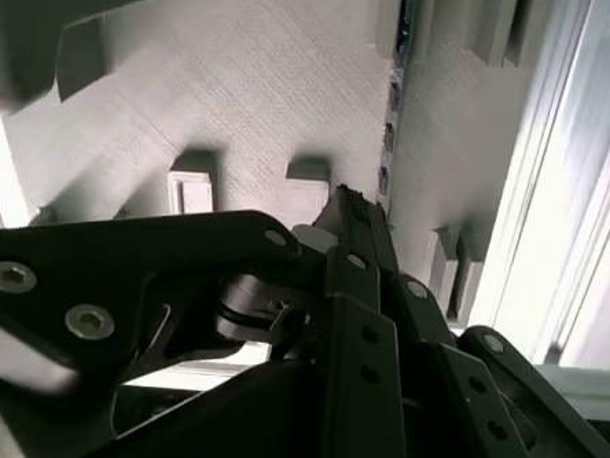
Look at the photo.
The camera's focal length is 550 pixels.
Q1. Find the distance between the spot at (221,244) and the camera.
A1. 10.6 centimetres

Q2. quick q: the spot at (180,288) farther from cam than the spot at (437,312)? Return a boolean.
A2. False

Q3. Ranking the spot at (396,304) and the spot at (285,424) by distance from the camera, which comes out farther?
A3. The spot at (396,304)

Q4. What depth does the camera see the spot at (389,117) at?
A4. 20.9 centimetres

Q5. Give me the depth of the spot at (326,2).
A5. 19.5 centimetres

Q6. The spot at (396,304) and the spot at (326,2): distance?
A6. 12.2 centimetres

